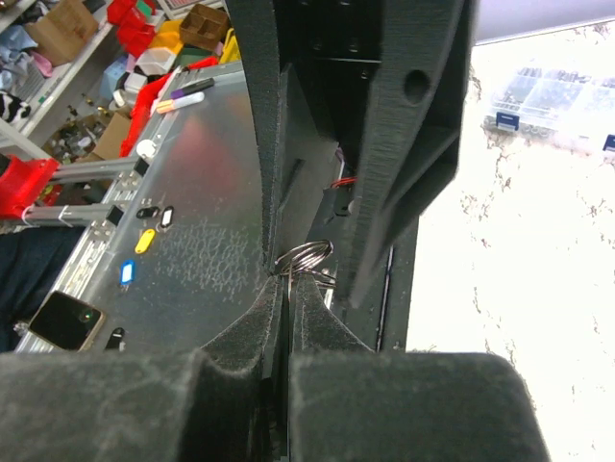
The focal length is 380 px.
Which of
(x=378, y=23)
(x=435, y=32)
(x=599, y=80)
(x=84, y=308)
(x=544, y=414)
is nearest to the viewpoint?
(x=435, y=32)

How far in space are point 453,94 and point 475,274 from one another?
0.323 m

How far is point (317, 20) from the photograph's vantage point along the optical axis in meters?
0.131

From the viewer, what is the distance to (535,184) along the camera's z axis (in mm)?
439

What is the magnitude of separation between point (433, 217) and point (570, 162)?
0.168m

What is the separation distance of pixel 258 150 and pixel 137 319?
1.648 ft

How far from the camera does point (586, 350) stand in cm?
33.7

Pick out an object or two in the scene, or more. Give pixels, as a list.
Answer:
- rings (310, 259)

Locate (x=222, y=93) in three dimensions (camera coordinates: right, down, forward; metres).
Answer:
(-0.190, -0.302, 0.811)

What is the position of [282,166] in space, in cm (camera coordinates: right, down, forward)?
(-1.0, -2.5, 13.8)

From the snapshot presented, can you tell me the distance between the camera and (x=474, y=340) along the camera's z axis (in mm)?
376

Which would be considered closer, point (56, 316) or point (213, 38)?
point (56, 316)

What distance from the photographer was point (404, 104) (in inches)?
4.33

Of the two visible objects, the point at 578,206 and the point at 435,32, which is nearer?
the point at 435,32

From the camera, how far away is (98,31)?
6.758 feet

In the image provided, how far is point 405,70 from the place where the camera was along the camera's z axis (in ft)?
0.349

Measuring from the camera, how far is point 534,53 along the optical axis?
54.7 cm

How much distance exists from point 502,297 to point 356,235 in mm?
322
